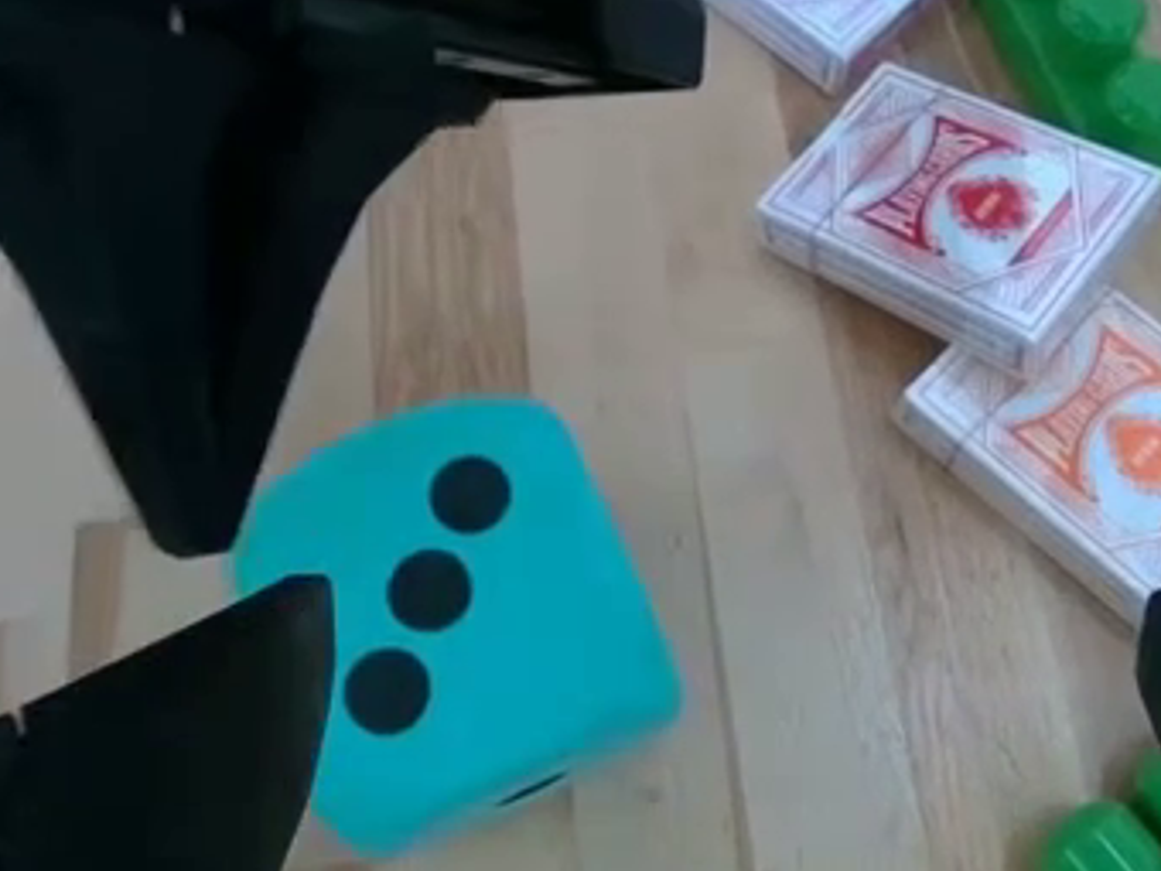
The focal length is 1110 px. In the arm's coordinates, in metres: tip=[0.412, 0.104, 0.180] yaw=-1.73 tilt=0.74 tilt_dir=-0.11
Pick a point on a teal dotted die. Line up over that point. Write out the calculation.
Teal dotted die: pixel (507, 667)
Where the gripper would land: (712, 786)
Gap right in the image ≈ -0.042 m
Gap up in the image ≈ 0.017 m
Image right, in the arm's axes = (cos(yaw), sin(yaw)) = (cos(-1.73), sin(-1.73)) = (-0.159, -0.987)
Image up, in the arm's axes = (-sin(yaw), cos(yaw)) = (0.987, -0.159)
Move = gap right × image right + gap up × image up = -0.042 × (-0.159, -0.987) + 0.017 × (0.987, -0.159) = (0.023, 0.039) m
New position = tip + move = (0.412, 0.104) + (0.023, 0.039) = (0.435, 0.143) m
Distance to move = √(0.023² + 0.039²) = 0.045 m
Already lined up (within 0.02 m)? 0.045 ≥ 0.02, so no
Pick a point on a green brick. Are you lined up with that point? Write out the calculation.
Green brick: pixel (1060, 8)
Where the gripper would land: (712, 786)
Gap right in the image ≈ 0.108 m
Gap up in the image ≈ 0.220 m
Image right, in the arm's axes = (cos(yaw), sin(yaw)) = (cos(-1.73), sin(-1.73)) = (-0.159, -0.987)
Image up, in the arm's axes = (-sin(yaw), cos(yaw)) = (0.987, -0.159)
Move = gap right × image right + gap up × image up = 0.108 × (-0.159, -0.987) + 0.220 × (0.987, -0.159) = (0.200, -0.142) m
New position = tip + move = (0.412, 0.104) + (0.200, -0.142) = (0.612, -0.038) m
Distance to move = √(0.200² + (-0.142)²) = 0.245 m
Lined up (within 0.02 m)? 0.245 ≥ 0.02, so no
